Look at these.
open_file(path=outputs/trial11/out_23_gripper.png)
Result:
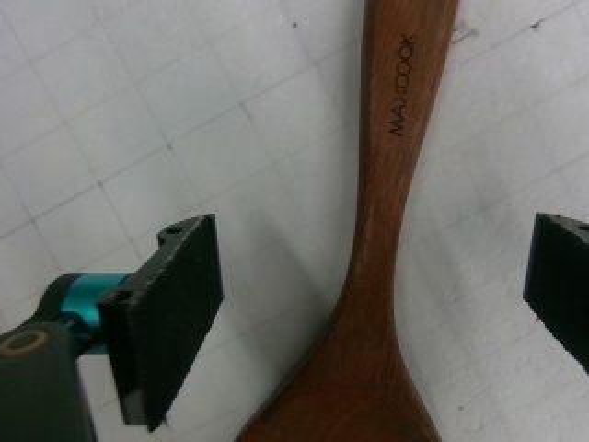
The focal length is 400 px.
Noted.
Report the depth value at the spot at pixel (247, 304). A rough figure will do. Approx. 119 mm
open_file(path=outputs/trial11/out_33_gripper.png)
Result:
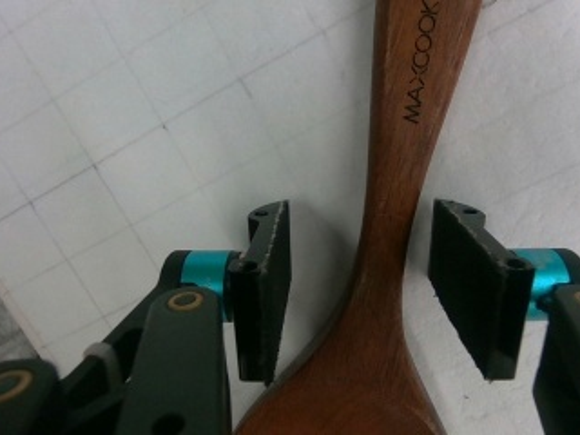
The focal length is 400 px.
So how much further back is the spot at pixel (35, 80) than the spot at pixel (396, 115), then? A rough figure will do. Approx. 24 mm
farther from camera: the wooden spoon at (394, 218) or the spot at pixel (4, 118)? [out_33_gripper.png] The spot at pixel (4, 118)
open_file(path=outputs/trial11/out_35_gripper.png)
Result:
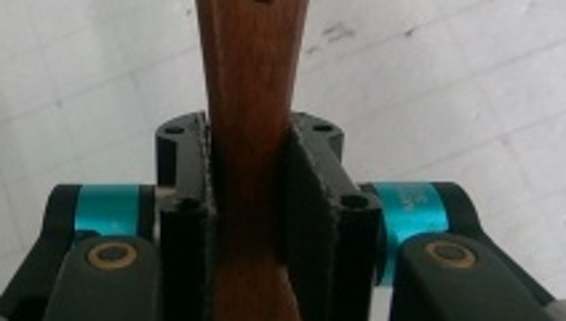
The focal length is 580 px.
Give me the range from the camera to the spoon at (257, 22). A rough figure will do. Approx. 80 mm
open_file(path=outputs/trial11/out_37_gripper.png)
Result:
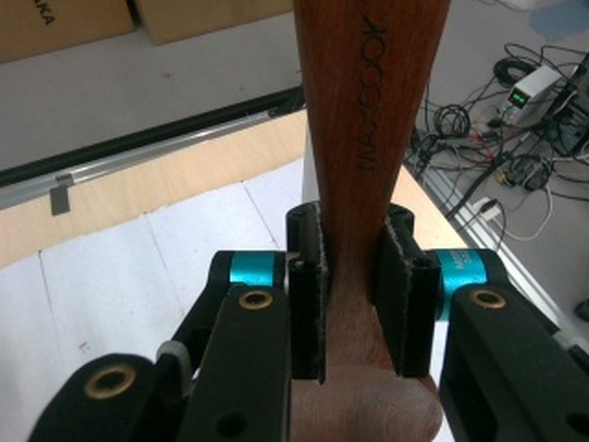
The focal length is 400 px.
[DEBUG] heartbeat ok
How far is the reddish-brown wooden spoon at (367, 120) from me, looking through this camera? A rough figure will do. Approx. 73 mm
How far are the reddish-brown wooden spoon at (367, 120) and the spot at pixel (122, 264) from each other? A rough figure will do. Approx. 445 mm
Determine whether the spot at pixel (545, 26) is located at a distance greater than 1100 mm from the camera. Yes
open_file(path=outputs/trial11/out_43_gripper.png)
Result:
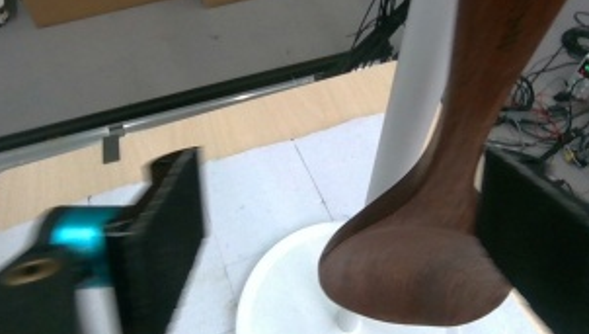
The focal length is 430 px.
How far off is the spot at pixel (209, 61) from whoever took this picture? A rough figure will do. Approx. 1533 mm
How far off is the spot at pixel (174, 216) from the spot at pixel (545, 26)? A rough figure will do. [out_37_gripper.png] Approx. 2142 mm
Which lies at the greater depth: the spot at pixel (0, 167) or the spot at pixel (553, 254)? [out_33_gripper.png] The spot at pixel (0, 167)
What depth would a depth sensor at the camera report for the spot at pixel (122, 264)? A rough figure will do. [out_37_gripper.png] Approx. 460 mm
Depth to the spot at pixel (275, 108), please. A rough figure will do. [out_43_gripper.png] Approx. 588 mm
